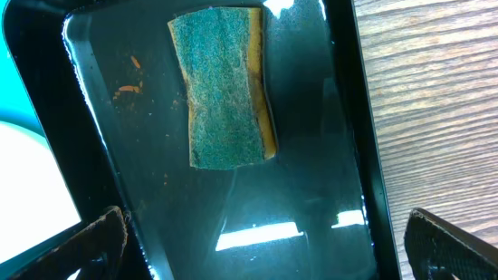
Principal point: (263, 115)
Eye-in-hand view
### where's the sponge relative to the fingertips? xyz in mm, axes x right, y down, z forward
(-22, -50, 78)

